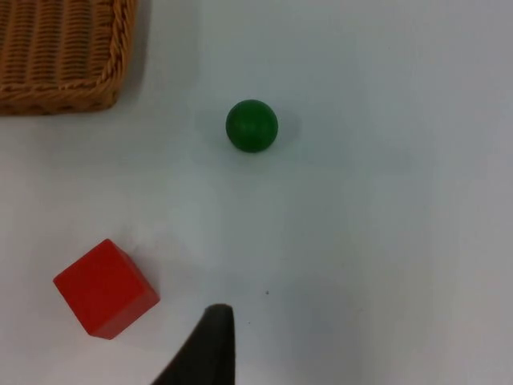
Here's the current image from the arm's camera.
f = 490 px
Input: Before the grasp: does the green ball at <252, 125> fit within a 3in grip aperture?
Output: yes
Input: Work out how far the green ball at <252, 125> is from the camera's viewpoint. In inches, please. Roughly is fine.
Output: 16in
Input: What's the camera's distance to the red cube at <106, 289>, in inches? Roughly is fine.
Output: 13in
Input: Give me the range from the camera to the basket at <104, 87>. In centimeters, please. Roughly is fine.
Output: 37cm
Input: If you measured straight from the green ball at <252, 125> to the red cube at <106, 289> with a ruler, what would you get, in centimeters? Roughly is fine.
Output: 17cm
